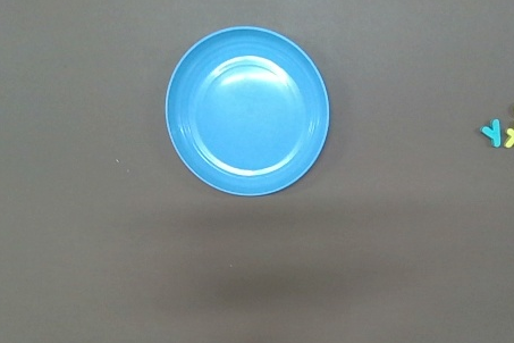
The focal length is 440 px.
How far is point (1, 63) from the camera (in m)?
0.529
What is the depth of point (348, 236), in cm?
60.2
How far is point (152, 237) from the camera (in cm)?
59.8
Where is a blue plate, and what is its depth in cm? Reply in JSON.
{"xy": [247, 103], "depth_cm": 54.2}
